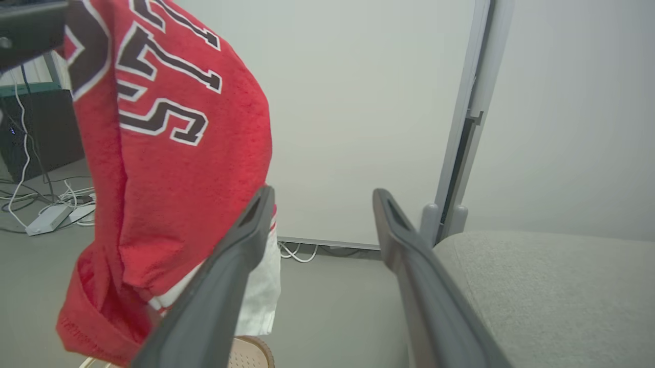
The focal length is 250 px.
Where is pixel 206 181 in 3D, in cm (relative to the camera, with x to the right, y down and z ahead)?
(-7.1, -0.1, 14.8)

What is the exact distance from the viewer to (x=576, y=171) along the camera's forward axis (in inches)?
23.86

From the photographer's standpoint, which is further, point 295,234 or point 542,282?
point 295,234

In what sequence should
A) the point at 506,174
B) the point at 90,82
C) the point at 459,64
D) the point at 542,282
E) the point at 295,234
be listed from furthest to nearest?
the point at 295,234 → the point at 506,174 → the point at 459,64 → the point at 542,282 → the point at 90,82

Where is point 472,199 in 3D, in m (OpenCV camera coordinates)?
(0.401, 0.048, 0.679)

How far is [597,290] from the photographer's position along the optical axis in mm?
267

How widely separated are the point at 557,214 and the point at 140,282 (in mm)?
909

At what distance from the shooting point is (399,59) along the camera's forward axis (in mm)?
562

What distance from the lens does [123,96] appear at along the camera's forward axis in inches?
4.36

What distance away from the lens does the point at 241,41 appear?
587 mm

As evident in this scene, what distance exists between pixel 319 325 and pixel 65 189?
1430mm

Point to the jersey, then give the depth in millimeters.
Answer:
(179, 179), 134 millimeters

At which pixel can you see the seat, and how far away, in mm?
(537, 276), 302 mm

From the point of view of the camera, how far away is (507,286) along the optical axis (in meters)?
0.298

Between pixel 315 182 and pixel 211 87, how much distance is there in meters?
0.575

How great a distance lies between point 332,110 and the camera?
24.71 inches

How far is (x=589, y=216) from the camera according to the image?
0.650 meters

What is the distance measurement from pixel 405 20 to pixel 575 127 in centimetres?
47.7

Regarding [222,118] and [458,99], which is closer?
[222,118]
